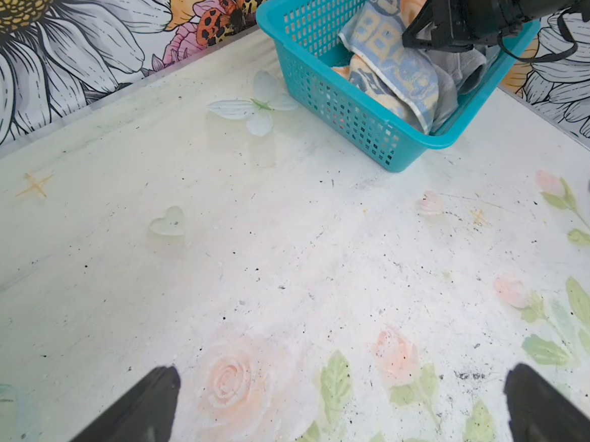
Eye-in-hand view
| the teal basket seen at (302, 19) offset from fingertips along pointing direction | 42.9 centimeters |
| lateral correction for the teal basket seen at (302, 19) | left |
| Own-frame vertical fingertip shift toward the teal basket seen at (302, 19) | up |
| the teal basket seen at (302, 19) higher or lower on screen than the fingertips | higher |
